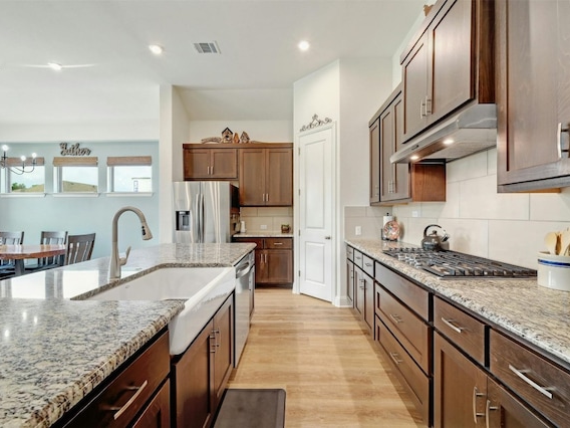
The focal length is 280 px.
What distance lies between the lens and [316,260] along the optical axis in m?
4.05

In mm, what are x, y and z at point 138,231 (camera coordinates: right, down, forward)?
(-2964, 356, 5767)

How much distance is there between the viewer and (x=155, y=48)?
3584 millimetres

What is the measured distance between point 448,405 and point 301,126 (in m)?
3.81

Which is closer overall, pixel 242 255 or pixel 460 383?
pixel 460 383

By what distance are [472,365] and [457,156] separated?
160cm

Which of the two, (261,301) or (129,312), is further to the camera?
(261,301)

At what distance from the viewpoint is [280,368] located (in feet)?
7.34

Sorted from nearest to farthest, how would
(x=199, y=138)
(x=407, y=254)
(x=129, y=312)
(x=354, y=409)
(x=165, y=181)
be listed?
1. (x=129, y=312)
2. (x=354, y=409)
3. (x=407, y=254)
4. (x=165, y=181)
5. (x=199, y=138)

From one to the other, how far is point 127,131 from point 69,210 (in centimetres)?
205

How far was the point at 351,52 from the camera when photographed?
3.63 meters

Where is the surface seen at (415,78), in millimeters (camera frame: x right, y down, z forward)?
(958, -987, 2064)

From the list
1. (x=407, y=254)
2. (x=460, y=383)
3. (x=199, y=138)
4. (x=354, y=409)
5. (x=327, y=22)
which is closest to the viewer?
(x=460, y=383)

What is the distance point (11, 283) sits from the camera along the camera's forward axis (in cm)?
127

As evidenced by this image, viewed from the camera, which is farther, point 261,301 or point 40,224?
point 40,224

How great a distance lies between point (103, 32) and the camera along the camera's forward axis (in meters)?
3.29

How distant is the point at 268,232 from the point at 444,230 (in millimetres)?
3314

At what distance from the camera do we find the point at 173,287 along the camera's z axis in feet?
6.20

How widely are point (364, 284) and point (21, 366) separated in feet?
8.25

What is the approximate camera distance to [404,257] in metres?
1.95

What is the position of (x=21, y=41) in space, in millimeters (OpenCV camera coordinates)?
(-3152, -2060, 3409)

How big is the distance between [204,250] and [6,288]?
1379mm

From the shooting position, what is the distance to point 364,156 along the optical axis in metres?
3.78
